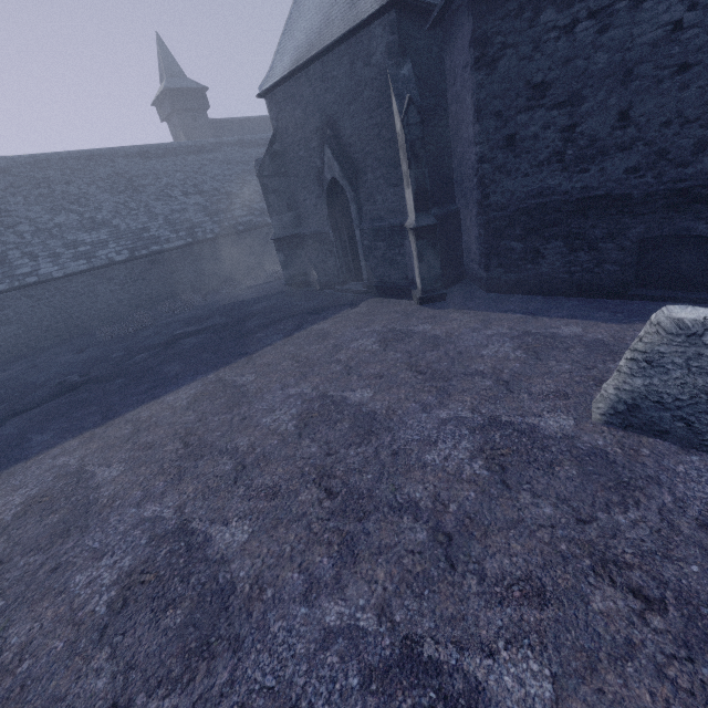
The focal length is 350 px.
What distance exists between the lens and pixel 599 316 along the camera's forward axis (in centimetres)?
786

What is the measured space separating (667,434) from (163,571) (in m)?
6.37

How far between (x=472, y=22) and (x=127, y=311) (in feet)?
62.4

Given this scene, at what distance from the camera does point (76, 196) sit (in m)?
19.4

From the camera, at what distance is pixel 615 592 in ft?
10.1

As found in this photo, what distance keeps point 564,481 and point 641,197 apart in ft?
21.9

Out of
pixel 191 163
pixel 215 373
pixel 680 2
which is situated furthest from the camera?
pixel 191 163

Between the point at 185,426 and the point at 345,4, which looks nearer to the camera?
the point at 185,426

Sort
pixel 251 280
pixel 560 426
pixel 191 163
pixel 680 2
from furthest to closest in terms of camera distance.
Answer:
pixel 191 163, pixel 251 280, pixel 680 2, pixel 560 426

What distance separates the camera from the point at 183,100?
3334 centimetres

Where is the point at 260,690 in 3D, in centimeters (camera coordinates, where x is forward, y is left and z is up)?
(297, 78, -283)

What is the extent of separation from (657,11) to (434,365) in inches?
286

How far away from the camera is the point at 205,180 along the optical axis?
2333cm

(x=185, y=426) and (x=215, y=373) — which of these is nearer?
(x=185, y=426)

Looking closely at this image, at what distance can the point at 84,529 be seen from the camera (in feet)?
16.9

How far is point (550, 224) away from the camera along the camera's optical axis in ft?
28.7

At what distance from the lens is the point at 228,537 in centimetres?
448

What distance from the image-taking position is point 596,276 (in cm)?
855

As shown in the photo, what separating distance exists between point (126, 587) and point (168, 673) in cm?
132

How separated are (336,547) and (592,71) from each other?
975 cm

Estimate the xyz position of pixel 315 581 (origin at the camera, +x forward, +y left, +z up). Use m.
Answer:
(3.73, 0.40, -2.40)

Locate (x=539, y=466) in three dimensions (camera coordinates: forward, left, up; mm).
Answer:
(4488, -2349, -1424)

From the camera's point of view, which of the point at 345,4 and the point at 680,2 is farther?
the point at 345,4
